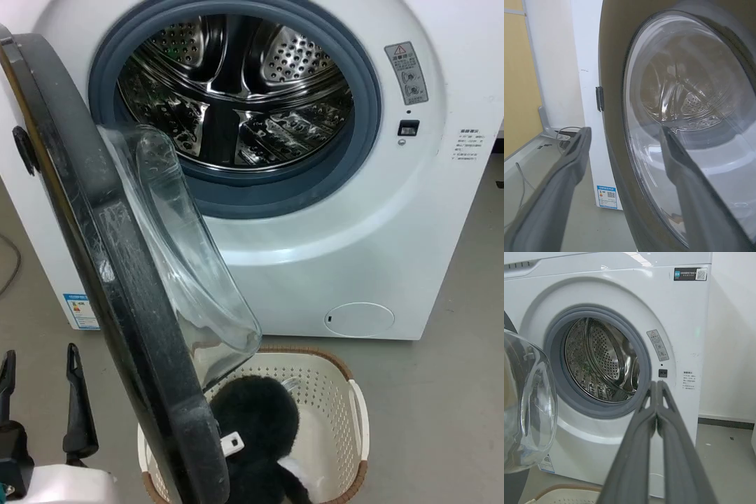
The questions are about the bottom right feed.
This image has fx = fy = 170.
Operator: I'm wondering how far the washing machine at pixel 598,293 is from the spot at 742,380. I need it in meters. No need to be exact.
Robot: Approximately 0.79 m
Operator: what depth is the washing machine at pixel 598,293 at
I need it in meters. No need to be exact.
Robot: Approximately 0.43 m
Operator: What is the depth value of the spot at 742,380, in meters? No need to be exact.
Robot: Approximately 0.82 m
Operator: Depth estimate for the spot at 633,321, please. I need it in meters. No need to be exact.
Robot: Approximately 0.42 m
Operator: Say the depth of the spot at 639,269. I need it in meters. No need to be exact.
Robot: Approximately 0.37 m
Operator: quick check: the spot at 595,346 or the spot at 637,317 closer to cam?
Robot: The spot at 637,317
Operator: Tell me the distance from the viewpoint to the spot at 715,473. I need it in meters. No need to be exact.
Robot: Approximately 0.68 m
Operator: So how far is the spot at 611,281 from the spot at 639,269, in meters? No need to be exact.
Robot: Approximately 0.07 m
